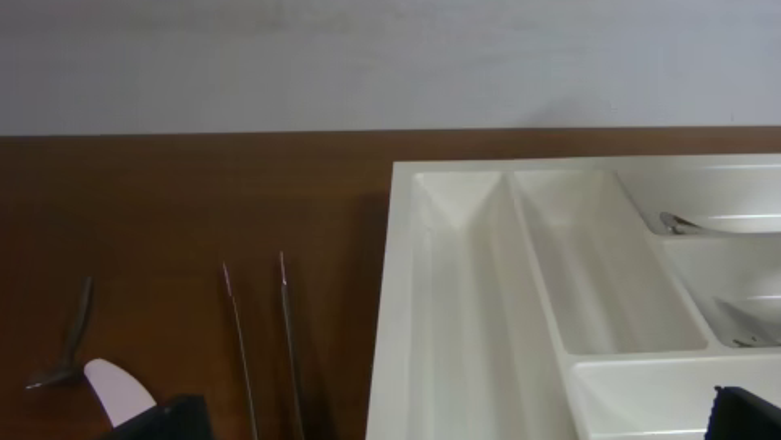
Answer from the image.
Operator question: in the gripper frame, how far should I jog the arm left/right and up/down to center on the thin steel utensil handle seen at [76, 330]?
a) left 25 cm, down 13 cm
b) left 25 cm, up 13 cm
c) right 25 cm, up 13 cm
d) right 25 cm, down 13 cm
a
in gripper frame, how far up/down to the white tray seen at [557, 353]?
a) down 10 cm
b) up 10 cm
a
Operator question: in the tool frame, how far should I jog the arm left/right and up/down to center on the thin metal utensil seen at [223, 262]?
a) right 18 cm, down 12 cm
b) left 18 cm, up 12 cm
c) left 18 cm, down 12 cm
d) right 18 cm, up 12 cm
c
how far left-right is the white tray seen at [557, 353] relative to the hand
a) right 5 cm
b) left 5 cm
a
